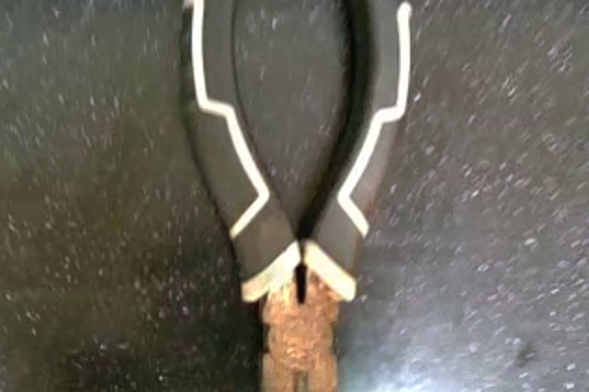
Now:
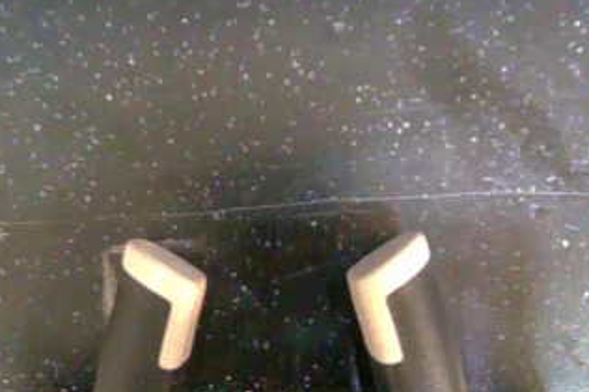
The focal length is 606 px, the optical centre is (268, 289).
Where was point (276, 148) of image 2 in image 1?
out of view
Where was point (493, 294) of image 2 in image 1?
out of view
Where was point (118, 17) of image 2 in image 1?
out of view
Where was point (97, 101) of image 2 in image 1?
out of view
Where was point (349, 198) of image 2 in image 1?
out of view
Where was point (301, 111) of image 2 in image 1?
out of view
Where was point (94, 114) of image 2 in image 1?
out of view
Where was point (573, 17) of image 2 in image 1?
out of view
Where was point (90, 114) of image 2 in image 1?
out of view
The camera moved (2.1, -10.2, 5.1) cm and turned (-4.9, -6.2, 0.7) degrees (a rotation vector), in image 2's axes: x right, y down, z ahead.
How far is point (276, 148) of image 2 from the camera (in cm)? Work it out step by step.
In image 1: out of view, so can't triangulate
Estimated depth ≈ 9.8 cm
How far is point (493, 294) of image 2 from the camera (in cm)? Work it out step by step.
In image 1: out of view, so can't triangulate
Estimated depth ≈ 10.1 cm
